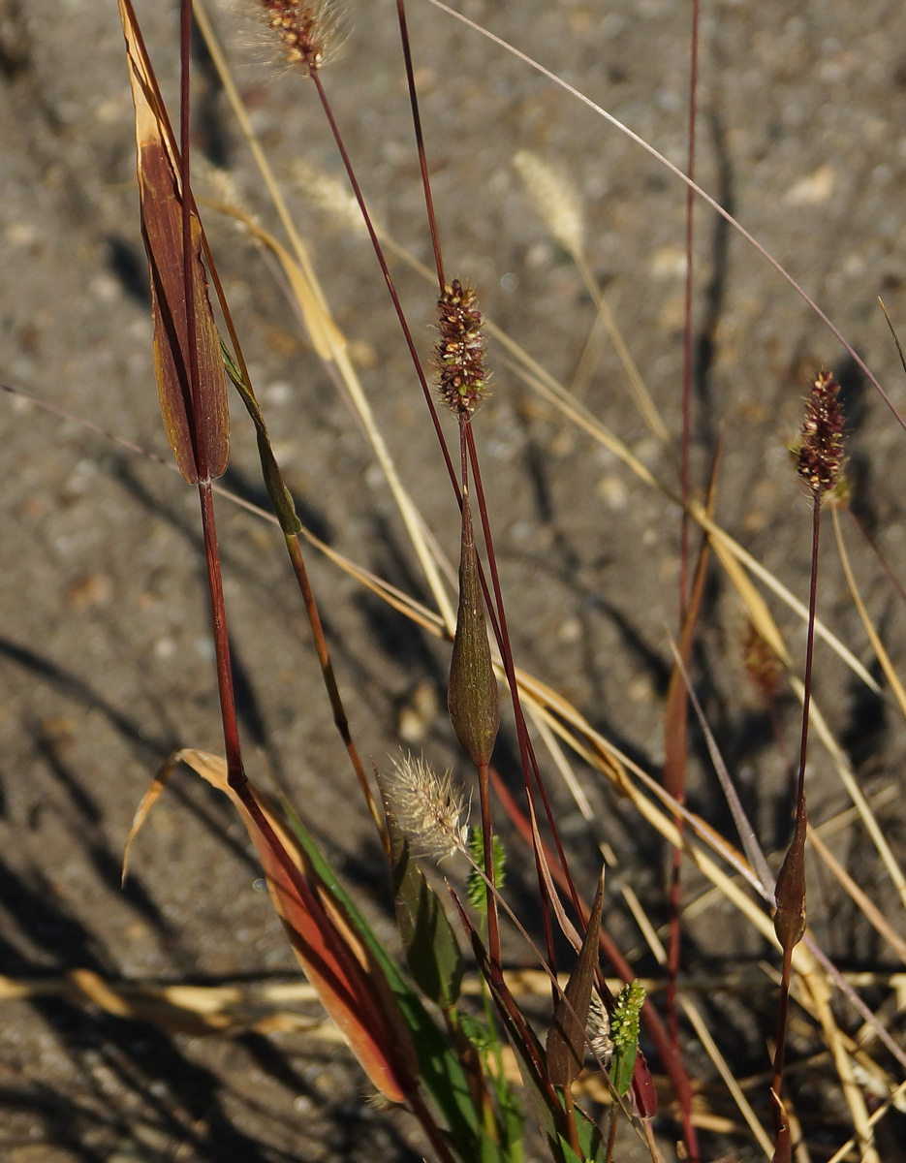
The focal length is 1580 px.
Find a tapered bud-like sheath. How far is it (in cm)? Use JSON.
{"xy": [472, 659], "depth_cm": 15.3}
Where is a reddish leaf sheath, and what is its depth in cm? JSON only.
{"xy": [171, 328], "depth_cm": 16.1}
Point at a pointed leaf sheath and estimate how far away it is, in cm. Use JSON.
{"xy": [315, 936], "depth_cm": 18.7}
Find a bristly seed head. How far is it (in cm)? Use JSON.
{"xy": [459, 350], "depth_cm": 14.3}
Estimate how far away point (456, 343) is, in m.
0.14
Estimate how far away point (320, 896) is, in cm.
19.0
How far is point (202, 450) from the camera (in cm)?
15.8
